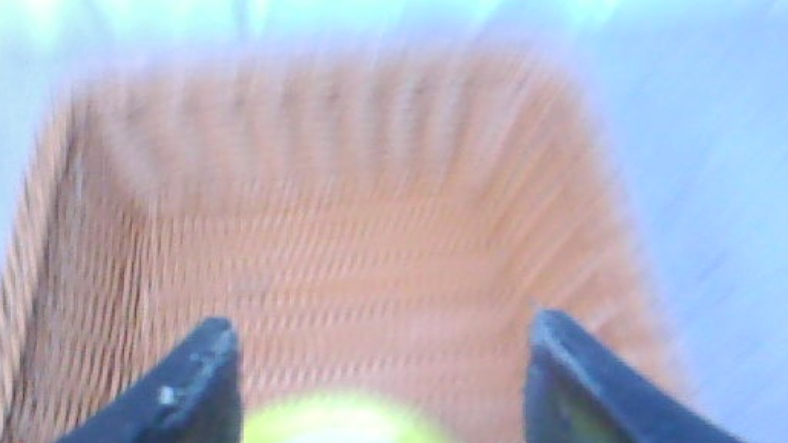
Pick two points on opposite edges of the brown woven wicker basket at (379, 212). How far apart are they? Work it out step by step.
True span ≈ 24.3 cm
Opposite edges: (14, 235), (660, 339)
Apparent span = √((660 - 14)² + (339 - 235)²) = 654 px
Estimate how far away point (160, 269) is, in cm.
34.5
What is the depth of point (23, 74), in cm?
43.1
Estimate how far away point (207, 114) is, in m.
0.353
